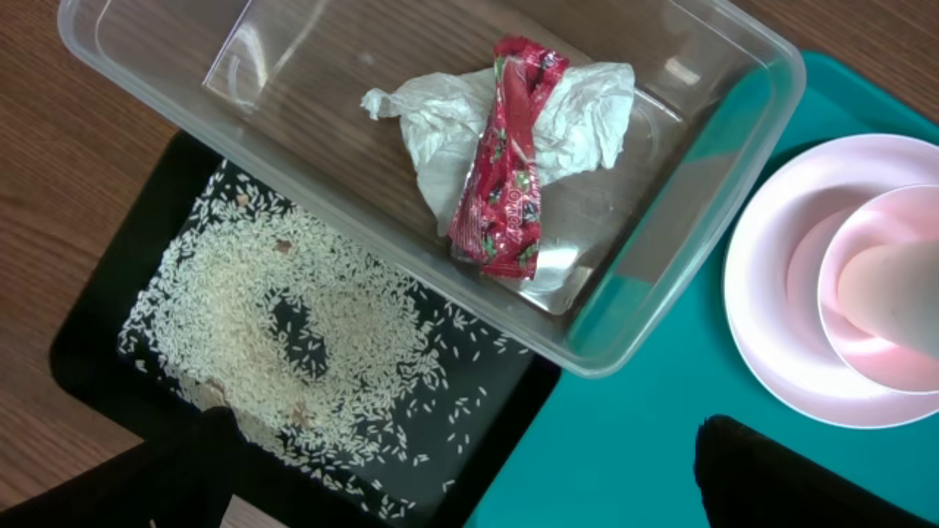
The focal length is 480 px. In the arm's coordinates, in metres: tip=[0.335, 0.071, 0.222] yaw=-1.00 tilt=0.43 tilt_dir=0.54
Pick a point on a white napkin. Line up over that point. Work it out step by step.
White napkin: at (442, 103)
Going straight down, the gripper lands at: (464, 308)
Gap right in the picture ≈ -0.014 m
Gap up in the picture ≈ 0.118 m
Picture right, in the arm's axes = (cos(yaw), sin(yaw)) = (cos(-1.00), sin(-1.00)) = (0.540, -0.841)
Picture up, in the arm's axes = (-sin(yaw), cos(yaw)) = (0.841, 0.540)
Move = gap right * picture right + gap up * picture up = -0.014 * (0.540, -0.841) + 0.118 * (0.841, 0.540) = (0.092, 0.075) m
New position = tip + move = (0.335, 0.071) + (0.092, 0.075) = (0.427, 0.146) m
Length of the move = sqrt(0.092^2 + 0.075^2) = 0.119 m
Lined up before moving (within 0.02 m)? 0.119 >= 0.02, so no
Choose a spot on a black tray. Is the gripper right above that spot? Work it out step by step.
Black tray: at (96, 376)
Going straight down, the gripper lands at: (464, 308)
Gap right in the picture ≈ -0.240 m
Gap up in the picture ≈ -0.047 m
Picture right, in the arm's axes = (cos(yaw), sin(yaw)) = (cos(-1.00), sin(-1.00)) = (0.540, -0.841)
Picture up, in the arm's axes = (-sin(yaw), cos(yaw)) = (0.841, 0.540)
Move = gap right * picture right + gap up * picture up = -0.240 * (0.540, -0.841) + (-0.047) * (0.841, 0.540) = (-0.169, 0.176) m
New position = tip + move = (0.335, 0.071) + (-0.169, 0.176) = (0.166, 0.247) m
Length of the move = sqrt((-0.169)^2 + 0.176^2) = 0.244 m
Lined up (within 0.02 m)? 0.244 >= 0.02, so no
